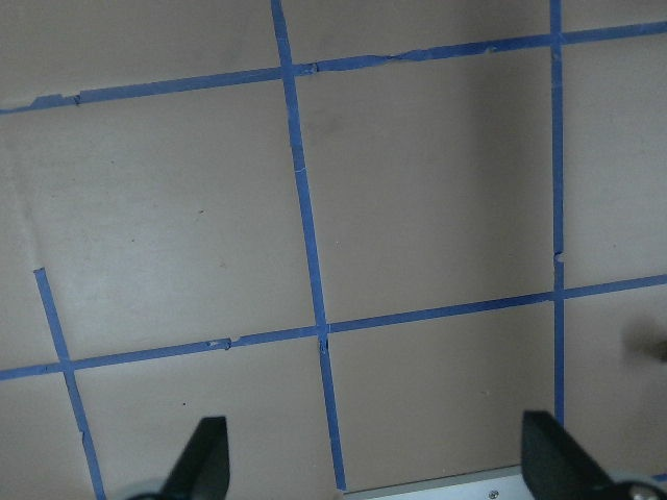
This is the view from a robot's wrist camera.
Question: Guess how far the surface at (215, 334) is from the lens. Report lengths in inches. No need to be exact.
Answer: Approx. 18 inches

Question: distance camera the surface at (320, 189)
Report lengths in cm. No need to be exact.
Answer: Approx. 44 centimetres

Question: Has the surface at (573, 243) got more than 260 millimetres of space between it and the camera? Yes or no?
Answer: Yes

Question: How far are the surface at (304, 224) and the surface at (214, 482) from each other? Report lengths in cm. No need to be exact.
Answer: Approx. 33 centimetres

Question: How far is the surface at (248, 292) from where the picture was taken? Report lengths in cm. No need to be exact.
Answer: Approx. 46 centimetres

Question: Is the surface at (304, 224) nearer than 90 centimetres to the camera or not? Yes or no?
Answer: Yes

